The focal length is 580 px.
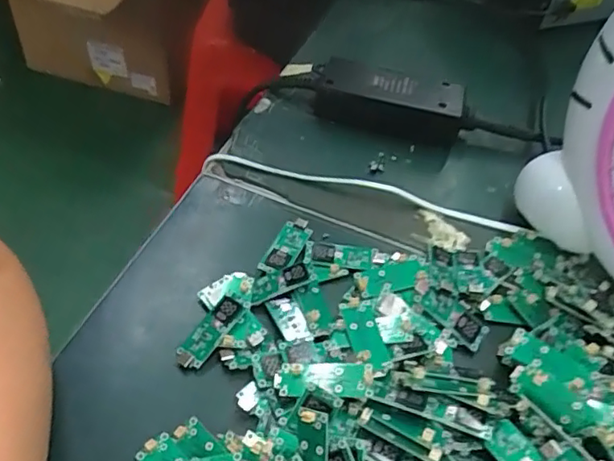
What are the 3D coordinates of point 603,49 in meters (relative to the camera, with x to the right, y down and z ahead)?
(0.162, -0.099, 0.327)

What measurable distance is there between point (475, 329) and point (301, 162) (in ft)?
0.565

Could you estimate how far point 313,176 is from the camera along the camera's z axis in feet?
1.393

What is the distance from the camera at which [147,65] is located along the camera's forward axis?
1.487 m

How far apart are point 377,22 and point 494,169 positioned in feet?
0.686

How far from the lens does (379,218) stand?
1.342ft

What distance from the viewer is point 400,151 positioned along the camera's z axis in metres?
0.458

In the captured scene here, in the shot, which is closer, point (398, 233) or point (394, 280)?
point (394, 280)

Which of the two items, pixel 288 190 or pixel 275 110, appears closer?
pixel 288 190

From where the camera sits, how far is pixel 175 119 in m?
1.523

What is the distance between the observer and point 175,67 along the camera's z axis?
1.444 metres

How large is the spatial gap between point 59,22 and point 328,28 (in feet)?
3.663

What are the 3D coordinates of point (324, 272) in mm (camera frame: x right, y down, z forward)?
(11, 26, 368)

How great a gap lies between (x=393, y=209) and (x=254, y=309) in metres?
0.130

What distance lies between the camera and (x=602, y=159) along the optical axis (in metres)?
0.333

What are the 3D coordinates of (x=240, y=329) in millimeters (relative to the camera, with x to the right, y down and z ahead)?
(-39, 57, 335)

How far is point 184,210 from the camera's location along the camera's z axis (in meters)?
0.400

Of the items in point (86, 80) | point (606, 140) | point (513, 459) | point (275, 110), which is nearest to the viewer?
point (513, 459)

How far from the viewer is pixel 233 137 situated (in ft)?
1.469

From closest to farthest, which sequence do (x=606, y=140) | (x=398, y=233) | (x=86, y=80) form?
(x=606, y=140)
(x=398, y=233)
(x=86, y=80)

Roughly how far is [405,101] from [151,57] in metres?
1.167

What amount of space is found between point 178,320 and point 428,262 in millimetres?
161
